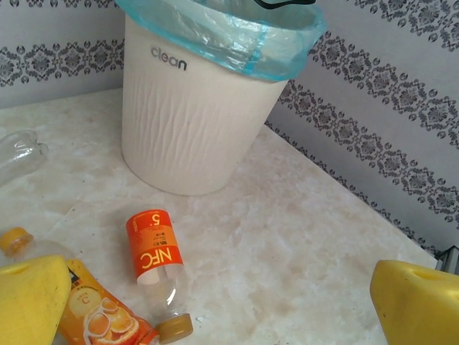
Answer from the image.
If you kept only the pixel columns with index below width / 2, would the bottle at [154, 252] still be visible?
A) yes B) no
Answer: A) yes
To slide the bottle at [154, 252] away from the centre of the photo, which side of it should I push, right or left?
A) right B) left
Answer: A) right
